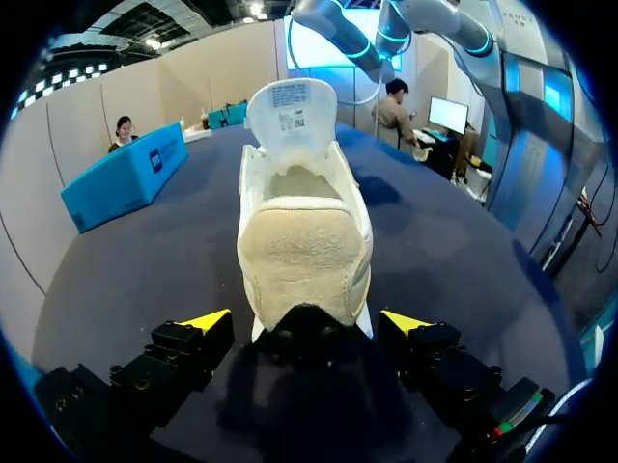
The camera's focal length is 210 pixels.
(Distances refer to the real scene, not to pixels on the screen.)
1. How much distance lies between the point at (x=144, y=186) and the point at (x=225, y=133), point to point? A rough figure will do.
649 millimetres.
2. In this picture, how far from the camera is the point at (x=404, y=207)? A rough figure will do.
280 millimetres.
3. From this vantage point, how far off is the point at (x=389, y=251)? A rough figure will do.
216 millimetres.
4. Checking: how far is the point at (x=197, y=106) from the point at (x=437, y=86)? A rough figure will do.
3043 millimetres.
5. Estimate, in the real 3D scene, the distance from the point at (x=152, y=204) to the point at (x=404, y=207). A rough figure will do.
486 millimetres.
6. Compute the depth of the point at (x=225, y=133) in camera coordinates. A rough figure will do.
838 millimetres.
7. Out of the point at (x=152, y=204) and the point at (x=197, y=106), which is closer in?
The point at (x=152, y=204).
